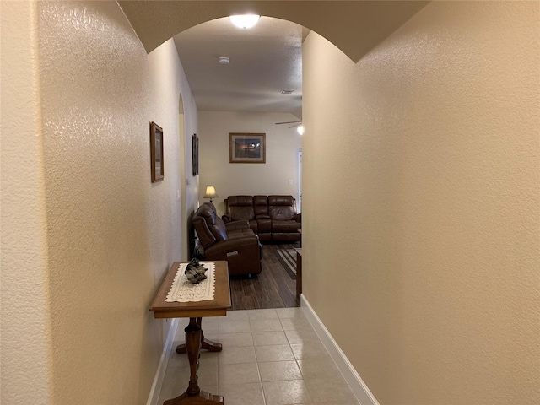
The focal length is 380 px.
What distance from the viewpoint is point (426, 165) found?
154cm

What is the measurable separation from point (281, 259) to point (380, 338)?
431 centimetres

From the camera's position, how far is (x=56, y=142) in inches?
36.7

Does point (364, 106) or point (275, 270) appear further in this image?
point (275, 270)

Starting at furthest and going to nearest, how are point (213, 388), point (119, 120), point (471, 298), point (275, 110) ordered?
point (275, 110)
point (213, 388)
point (119, 120)
point (471, 298)

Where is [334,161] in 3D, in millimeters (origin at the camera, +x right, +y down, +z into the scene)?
(469, -297, 2770)

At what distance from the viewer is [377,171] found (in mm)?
2023

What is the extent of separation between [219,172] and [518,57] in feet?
24.1

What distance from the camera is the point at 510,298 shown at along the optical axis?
1.10m

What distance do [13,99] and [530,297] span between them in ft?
4.50

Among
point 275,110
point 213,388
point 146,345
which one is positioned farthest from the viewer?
point 275,110

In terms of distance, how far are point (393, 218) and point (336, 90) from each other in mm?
1211

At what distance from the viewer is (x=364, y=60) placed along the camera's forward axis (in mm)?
2164

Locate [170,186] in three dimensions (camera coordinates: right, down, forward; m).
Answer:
(-0.87, -0.14, 3.33)

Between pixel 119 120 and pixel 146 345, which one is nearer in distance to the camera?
pixel 119 120

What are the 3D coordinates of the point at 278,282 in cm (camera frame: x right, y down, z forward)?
(10, 104, 499)

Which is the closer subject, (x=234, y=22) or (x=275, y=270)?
(x=234, y=22)

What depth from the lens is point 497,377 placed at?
1162 mm

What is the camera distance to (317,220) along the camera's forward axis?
331cm

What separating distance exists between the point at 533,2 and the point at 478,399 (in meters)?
1.20

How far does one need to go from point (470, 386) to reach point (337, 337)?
5.05ft

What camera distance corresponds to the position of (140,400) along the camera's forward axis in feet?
6.26

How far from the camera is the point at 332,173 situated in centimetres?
282
